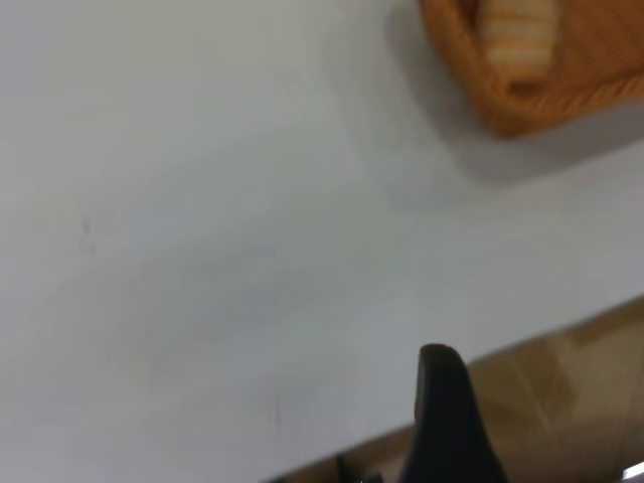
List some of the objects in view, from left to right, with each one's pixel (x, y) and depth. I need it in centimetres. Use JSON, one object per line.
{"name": "striped bread roll", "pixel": [518, 37], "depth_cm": 46.7}
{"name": "orange woven basket", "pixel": [599, 62], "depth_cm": 51.7}

